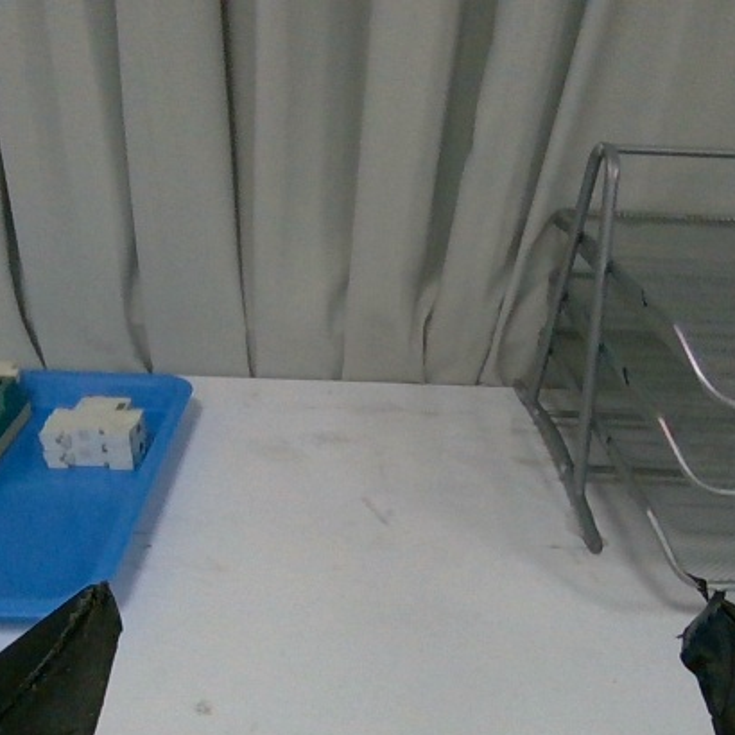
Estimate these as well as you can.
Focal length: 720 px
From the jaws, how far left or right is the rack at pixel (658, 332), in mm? 190 mm to the right, approximately.
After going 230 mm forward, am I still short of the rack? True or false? true
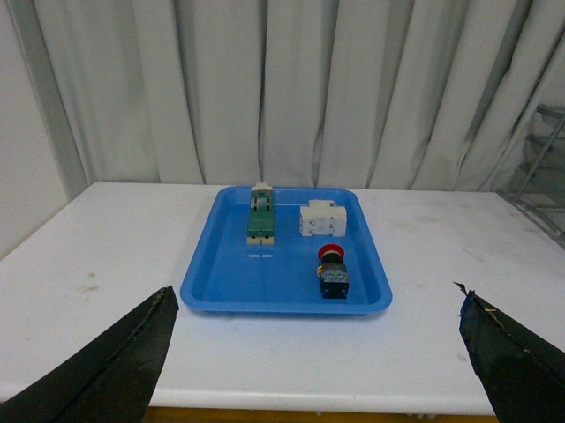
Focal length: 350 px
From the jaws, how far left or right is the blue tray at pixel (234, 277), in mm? 77 mm to the left, approximately.
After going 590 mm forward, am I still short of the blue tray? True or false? false
